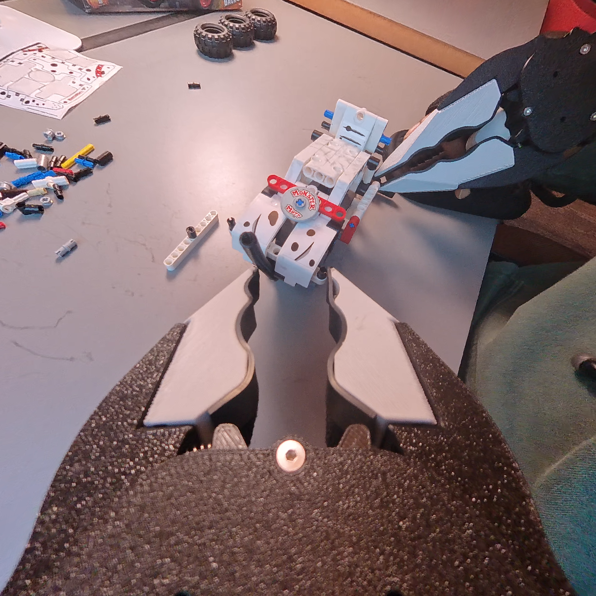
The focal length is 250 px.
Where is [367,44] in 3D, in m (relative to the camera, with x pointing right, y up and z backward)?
(0.137, 0.500, -0.492)

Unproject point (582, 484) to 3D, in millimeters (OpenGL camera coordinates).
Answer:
(142, -93, -125)

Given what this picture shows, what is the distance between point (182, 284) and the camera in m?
0.206

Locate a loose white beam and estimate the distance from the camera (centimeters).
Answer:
[191, 240], 21.8 centimeters

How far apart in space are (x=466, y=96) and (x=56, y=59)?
0.469 m

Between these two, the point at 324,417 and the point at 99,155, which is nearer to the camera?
the point at 324,417

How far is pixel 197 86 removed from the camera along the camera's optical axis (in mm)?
339

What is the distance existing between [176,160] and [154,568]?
1.051 feet

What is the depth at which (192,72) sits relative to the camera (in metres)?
0.355

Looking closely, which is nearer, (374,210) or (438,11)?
(374,210)

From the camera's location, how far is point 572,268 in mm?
253

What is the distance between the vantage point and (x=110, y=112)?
29.1cm

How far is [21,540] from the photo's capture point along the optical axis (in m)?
0.127

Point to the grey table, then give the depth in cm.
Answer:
[129, 290], 19.7 cm

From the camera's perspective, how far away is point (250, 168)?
0.283 metres

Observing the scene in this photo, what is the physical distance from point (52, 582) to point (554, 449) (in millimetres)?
220

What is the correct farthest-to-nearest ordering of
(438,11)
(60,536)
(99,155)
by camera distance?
(438,11) > (99,155) > (60,536)

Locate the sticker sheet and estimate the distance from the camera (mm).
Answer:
(51, 80), 294 mm

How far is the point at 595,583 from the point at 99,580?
194 mm

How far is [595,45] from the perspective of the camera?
16.8cm

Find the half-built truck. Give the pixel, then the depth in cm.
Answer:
(309, 196), 15.4 cm
